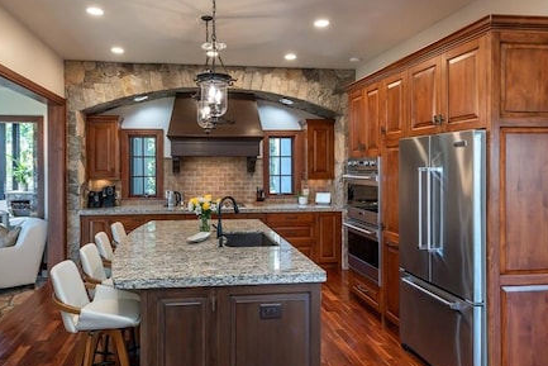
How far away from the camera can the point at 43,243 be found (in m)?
4.76

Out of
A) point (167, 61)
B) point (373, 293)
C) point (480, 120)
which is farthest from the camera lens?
point (167, 61)

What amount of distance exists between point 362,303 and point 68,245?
12.6ft

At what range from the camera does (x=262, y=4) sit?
11.0 feet

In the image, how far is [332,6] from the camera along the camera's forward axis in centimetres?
347

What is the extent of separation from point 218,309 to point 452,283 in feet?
5.20

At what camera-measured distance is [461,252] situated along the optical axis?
2641 mm

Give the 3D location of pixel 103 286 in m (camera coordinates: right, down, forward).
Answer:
(-1.19, 0.72, 2.61)

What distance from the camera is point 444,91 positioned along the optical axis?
9.45 ft

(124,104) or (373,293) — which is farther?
(124,104)

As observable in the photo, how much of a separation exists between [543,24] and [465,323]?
191cm

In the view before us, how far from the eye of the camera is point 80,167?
17.0 feet

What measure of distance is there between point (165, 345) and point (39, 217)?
15.4 ft

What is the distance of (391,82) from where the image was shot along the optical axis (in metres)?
3.59

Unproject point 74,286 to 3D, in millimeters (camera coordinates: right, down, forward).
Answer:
(-1219, 630, 2275)

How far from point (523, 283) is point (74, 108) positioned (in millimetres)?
5168

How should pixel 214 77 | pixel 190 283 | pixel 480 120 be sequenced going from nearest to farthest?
pixel 190 283
pixel 480 120
pixel 214 77

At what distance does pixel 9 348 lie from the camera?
3.06m

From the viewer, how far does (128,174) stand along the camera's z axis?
6.11 meters

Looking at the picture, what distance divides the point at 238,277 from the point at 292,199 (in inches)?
178

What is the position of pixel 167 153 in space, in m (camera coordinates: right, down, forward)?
(-1.76, -0.48, 6.21)

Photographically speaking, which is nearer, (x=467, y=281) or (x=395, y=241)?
(x=467, y=281)
